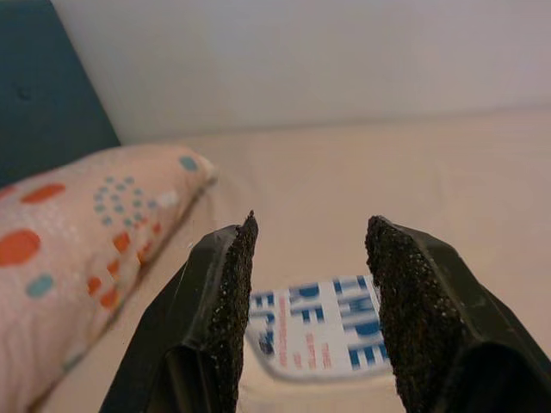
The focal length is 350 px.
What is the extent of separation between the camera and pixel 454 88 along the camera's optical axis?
32.59 inches

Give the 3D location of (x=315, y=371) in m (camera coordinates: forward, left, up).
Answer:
(0.378, -0.044, -0.181)

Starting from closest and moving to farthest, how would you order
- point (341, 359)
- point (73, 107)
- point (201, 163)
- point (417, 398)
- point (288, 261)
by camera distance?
point (417, 398) < point (341, 359) < point (288, 261) < point (201, 163) < point (73, 107)

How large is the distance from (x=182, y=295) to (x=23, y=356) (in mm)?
453

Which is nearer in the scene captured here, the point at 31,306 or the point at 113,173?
the point at 31,306

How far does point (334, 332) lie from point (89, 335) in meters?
0.327

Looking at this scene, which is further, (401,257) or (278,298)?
(278,298)

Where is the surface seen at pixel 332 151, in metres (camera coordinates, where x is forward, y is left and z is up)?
(0.804, -0.133, 0.119)

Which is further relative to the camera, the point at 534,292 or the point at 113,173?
the point at 113,173

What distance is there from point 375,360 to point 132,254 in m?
0.371

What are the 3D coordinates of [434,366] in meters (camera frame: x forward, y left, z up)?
(0.066, -0.030, -0.031)

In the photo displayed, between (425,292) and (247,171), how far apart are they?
742mm

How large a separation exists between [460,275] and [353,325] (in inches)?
14.45

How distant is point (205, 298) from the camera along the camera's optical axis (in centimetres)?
6.7

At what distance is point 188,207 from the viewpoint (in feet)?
2.392

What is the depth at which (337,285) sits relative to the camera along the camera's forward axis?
18.31 inches

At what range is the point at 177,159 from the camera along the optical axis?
2.278 ft

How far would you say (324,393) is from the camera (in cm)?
36.0

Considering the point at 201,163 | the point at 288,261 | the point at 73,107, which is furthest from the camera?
the point at 73,107

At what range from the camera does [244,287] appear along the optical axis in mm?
96

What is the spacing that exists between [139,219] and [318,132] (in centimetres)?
51.1

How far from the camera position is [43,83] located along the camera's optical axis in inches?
34.38

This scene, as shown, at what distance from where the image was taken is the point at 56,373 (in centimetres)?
44.0
